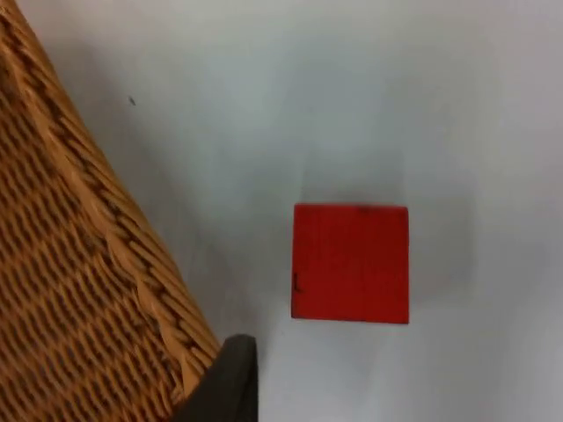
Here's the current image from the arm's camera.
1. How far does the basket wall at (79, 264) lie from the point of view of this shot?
26.8 cm
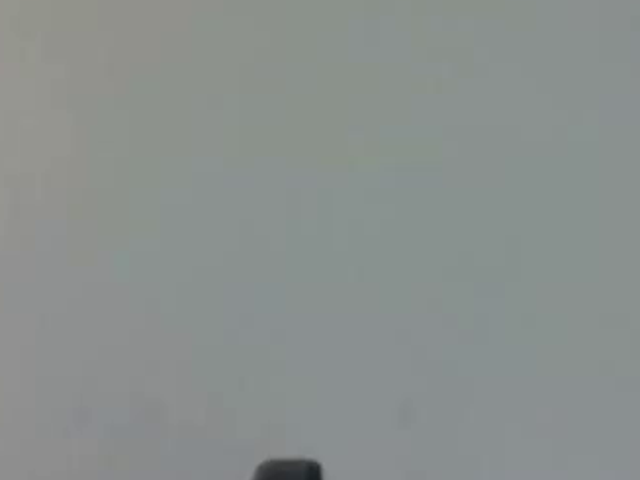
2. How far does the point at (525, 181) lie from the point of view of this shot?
51.2 cm
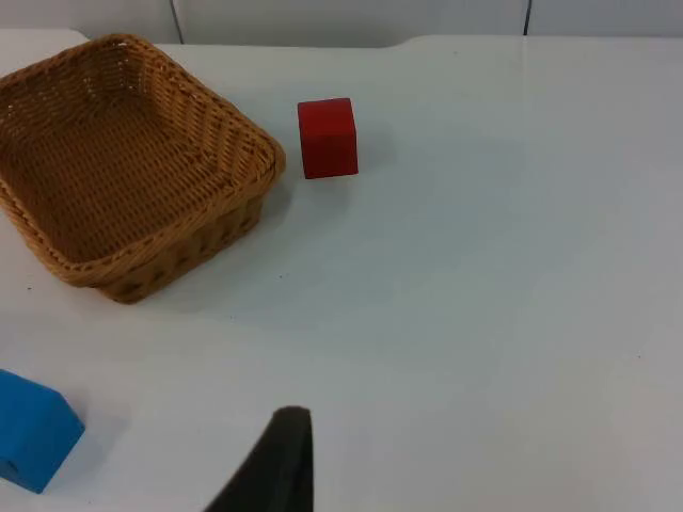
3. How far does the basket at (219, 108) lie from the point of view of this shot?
55.2 cm
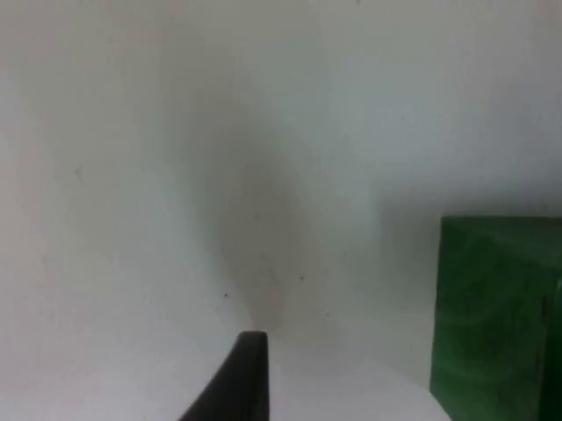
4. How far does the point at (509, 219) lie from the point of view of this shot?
13.8 cm
